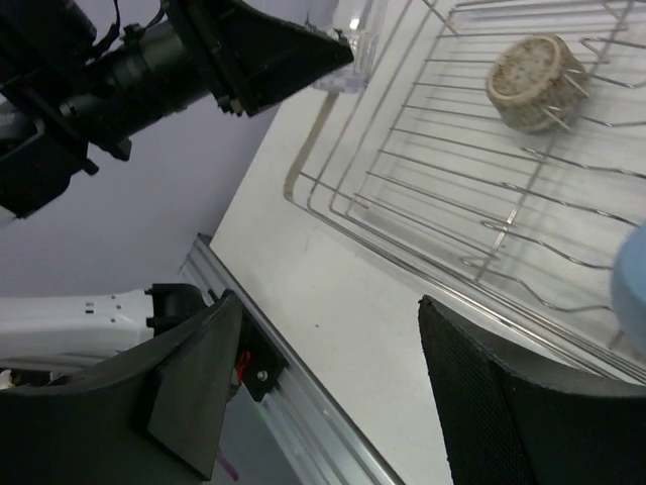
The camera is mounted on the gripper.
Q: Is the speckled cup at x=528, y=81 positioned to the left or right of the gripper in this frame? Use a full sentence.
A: Relative to my fingers, the speckled cup at x=528, y=81 is on my right.
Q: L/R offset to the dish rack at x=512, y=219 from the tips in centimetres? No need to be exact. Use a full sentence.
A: The lateral offset of the dish rack from the gripper fingertips is 17 centimeters right.
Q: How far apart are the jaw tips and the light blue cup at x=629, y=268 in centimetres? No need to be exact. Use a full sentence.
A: From the fingertips, the distance to the light blue cup at x=629, y=268 comes to 14 centimeters.
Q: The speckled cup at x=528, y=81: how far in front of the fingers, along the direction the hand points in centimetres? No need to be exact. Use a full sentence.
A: In the gripper's forward direction, the gap from the tips to the speckled cup at x=528, y=81 measures 22 centimeters.
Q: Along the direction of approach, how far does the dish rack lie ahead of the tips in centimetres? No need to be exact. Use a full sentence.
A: Projected onto the approach axis, the distance from the fingertips to the dish rack comes to 17 centimeters.
